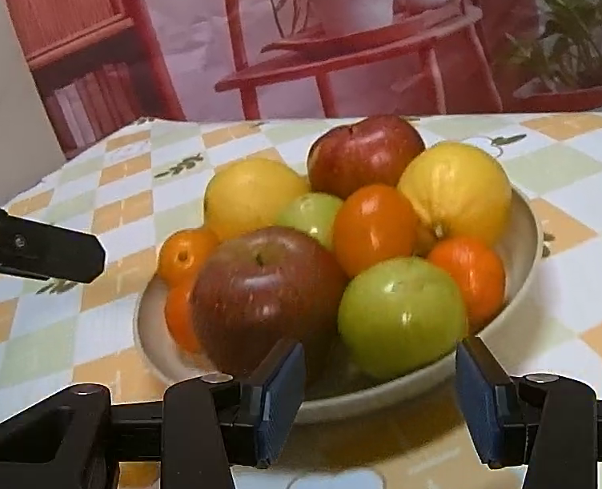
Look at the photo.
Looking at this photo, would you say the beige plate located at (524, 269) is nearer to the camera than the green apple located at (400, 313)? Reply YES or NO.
NO

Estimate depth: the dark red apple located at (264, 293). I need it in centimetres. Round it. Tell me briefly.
The distance between the lens and the dark red apple located at (264, 293) is 21 cm.

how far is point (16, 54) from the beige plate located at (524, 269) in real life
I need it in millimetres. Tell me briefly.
The distance of the beige plate located at (524, 269) from point (16, 54) is about 1174 mm.

